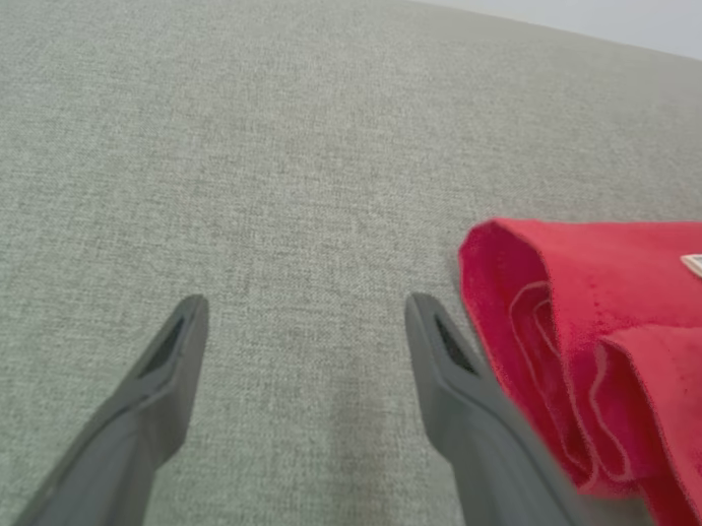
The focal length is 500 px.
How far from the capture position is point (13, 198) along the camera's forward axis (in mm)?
141

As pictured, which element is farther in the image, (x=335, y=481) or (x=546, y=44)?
(x=546, y=44)

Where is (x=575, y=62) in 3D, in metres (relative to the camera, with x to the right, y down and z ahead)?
(0.131, -0.118, 0.308)

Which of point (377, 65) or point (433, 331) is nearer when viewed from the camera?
point (433, 331)

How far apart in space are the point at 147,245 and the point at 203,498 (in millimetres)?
74

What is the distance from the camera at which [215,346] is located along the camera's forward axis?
0.126 metres

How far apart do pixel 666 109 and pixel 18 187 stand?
31.8 cm

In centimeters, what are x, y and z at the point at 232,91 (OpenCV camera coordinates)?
(-4.9, -7.0, 20.2)

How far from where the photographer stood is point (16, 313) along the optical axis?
11.8 centimetres

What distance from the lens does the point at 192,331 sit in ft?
0.304

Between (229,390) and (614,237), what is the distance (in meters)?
0.127

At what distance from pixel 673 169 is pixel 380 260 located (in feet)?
0.534

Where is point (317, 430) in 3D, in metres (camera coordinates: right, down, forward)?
(-0.008, 0.041, 0.119)

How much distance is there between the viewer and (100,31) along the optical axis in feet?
0.715

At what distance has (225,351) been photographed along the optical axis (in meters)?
0.126

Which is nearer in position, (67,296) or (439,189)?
(67,296)

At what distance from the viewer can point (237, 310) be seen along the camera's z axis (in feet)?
0.440

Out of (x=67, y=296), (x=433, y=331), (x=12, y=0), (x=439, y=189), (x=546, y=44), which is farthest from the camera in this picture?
(x=546, y=44)

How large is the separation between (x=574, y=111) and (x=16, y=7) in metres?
0.277

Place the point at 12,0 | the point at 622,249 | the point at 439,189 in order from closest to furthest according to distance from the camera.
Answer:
1. the point at 622,249
2. the point at 439,189
3. the point at 12,0

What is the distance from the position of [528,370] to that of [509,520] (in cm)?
7.8

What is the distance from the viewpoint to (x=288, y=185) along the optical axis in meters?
0.169

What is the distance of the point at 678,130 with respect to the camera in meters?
0.268
